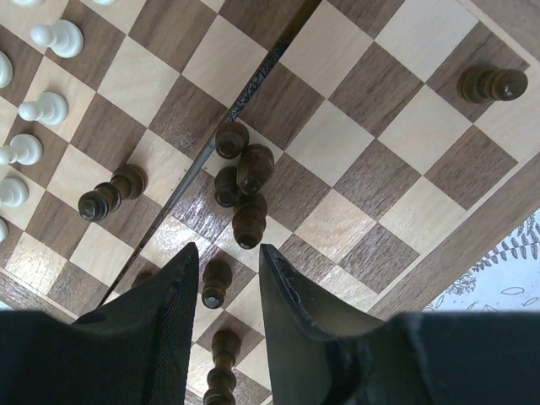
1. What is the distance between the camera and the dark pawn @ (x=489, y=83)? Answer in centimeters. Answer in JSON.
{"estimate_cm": 14.1}
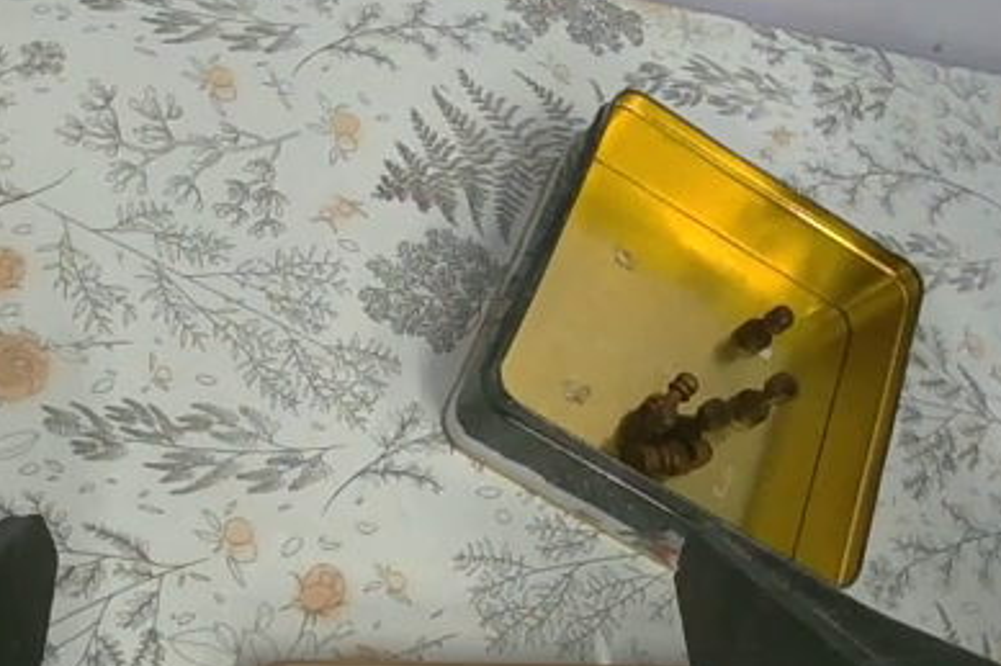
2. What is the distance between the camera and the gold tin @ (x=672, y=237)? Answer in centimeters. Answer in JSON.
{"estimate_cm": 52.9}
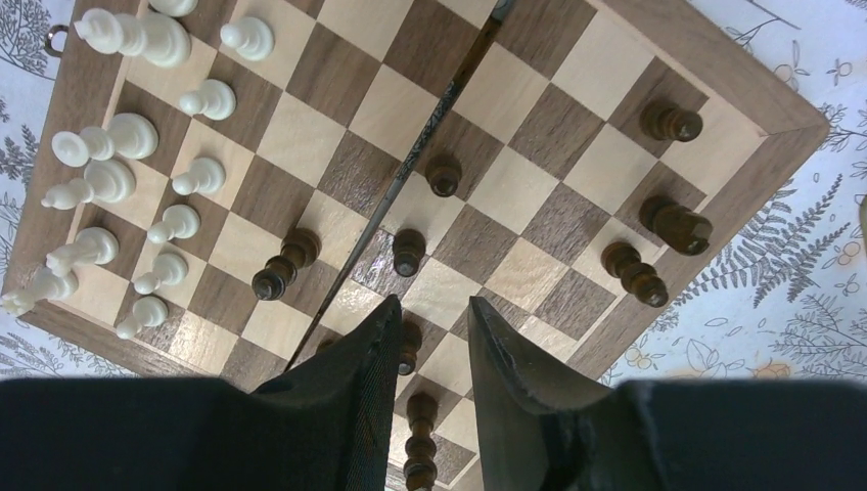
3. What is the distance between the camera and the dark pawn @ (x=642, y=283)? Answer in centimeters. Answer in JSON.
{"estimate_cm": 17.6}
